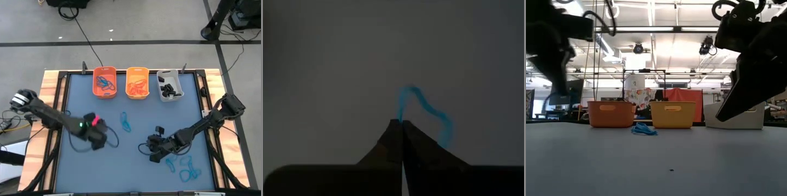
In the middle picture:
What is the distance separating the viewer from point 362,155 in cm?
19.1

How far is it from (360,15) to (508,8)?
0.473 feet

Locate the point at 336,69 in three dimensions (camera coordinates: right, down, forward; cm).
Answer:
(-6.5, -3.2, 19.6)

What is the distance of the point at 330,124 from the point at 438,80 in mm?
128

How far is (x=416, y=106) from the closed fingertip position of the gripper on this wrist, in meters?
0.074

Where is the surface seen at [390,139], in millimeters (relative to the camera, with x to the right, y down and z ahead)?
(-1, 18, 78)

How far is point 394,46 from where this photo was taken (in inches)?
7.23

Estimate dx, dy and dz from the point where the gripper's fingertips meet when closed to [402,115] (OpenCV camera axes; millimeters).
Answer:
(3, -2, 73)

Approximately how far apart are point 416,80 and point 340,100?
0.284 ft

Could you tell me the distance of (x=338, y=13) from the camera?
0.195 m

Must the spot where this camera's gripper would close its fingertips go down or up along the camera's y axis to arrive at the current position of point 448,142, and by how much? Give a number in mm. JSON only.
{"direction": "down", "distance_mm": 24}

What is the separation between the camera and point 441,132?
0.176m

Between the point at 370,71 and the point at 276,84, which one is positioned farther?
the point at 276,84

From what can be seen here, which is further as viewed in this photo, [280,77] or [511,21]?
[280,77]

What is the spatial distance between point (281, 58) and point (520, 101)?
0.261 metres

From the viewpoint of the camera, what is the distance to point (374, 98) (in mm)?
188

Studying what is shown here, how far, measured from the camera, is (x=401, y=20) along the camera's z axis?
0.182m

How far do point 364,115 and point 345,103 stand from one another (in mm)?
25

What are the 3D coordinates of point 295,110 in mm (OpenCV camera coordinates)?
(-118, 15, 206)

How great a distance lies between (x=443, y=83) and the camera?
0.575 feet

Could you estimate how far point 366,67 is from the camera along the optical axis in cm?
18.9

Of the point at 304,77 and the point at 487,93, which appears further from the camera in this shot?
the point at 304,77

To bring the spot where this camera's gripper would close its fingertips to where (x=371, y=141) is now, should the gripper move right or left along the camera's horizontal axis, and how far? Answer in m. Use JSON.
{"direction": "left", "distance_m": 0.030}

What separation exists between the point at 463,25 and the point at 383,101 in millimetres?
108

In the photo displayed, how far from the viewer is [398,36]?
18.3 cm
